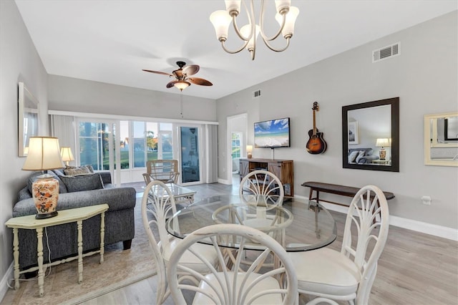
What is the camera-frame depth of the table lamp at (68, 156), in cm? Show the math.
Edges: (63, 146), (68, 165)
Physical span across the view ≈ 39.0 cm
Span in the image = √((68 - 63)² + (165 - 146)²) = 20 px
Focal length ≈ 210 px
Distance = focal length × physical span / span in the image = 210 × 39.0 / 20 = 409.5 cm
